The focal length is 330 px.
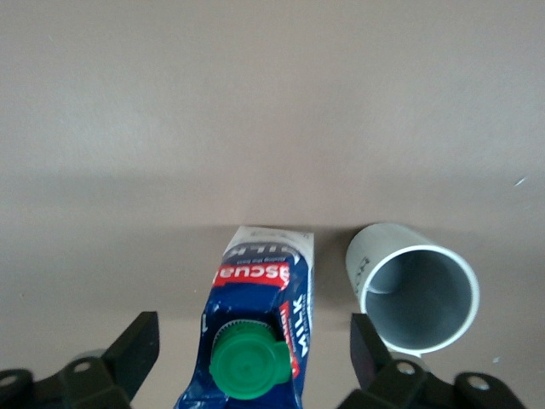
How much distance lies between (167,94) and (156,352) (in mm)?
248

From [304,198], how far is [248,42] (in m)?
0.155

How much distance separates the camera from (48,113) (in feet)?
1.073

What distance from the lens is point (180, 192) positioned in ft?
1.087

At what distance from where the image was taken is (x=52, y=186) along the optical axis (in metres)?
0.339

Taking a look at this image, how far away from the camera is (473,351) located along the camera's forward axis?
0.339m

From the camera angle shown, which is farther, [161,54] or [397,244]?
[161,54]

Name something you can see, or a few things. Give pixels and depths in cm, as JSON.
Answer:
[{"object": "milk", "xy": [260, 333], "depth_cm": 15.0}]

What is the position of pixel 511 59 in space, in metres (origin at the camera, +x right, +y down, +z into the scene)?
(0.212, -0.134, 0.294)

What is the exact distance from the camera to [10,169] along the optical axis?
339 millimetres

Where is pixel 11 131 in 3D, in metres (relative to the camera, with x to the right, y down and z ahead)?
(-0.268, -0.078, 0.332)

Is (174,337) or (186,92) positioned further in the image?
(174,337)

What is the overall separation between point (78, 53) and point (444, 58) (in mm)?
345

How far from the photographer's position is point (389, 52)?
0.299 m

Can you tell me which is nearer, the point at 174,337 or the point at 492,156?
the point at 492,156

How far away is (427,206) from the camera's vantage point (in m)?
0.319

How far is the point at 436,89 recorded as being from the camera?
0.991 ft

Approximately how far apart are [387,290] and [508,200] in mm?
145
